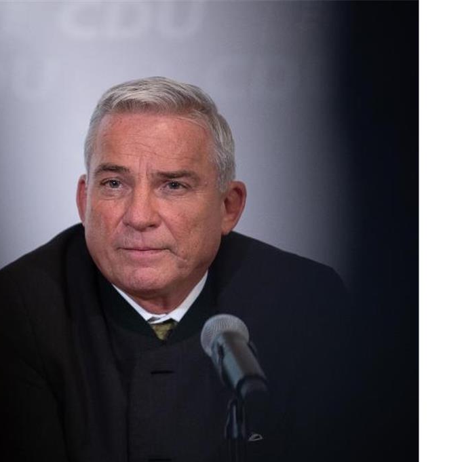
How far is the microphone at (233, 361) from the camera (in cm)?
523.4
